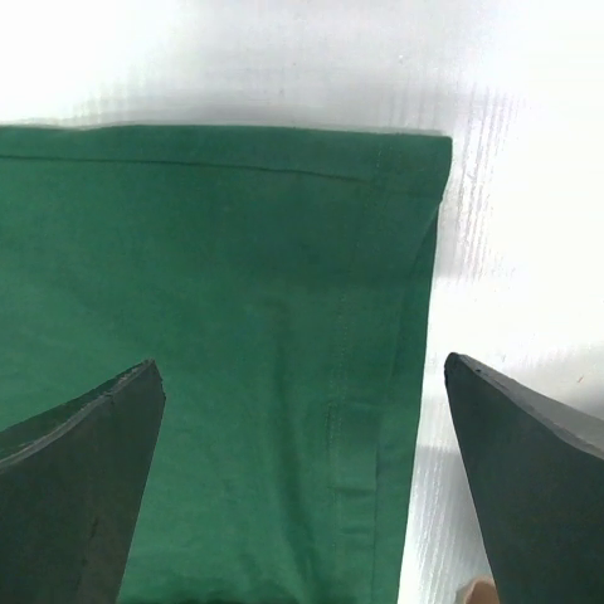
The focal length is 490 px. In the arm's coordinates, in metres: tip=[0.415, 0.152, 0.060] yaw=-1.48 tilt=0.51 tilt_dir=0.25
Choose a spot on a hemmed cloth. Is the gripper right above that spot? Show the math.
Hemmed cloth: at (219, 315)
Where the gripper would land: (315, 305)
Offset right in the image ~ -0.040 m
Offset up in the image ~ -0.007 m
Image right, in the arm's axes = (cos(yaw), sin(yaw)) = (cos(-1.48), sin(-1.48)) = (0.091, -0.996)
Image up, in the arm's axes = (-sin(yaw), cos(yaw)) = (0.996, 0.091)
Move = offset right * image right + offset up * image up = -0.040 * (0.091, -0.996) + (-0.007) * (0.996, 0.091) = (-0.011, 0.039) m
Goal = tip + move = (0.415, 0.152) + (-0.011, 0.039) = (0.404, 0.191) m
Distance to move = sqrt((-0.011)**2 + 0.039**2) = 0.041 m
Lined up (within 0.02 m)? 0.041 >= 0.02, so no
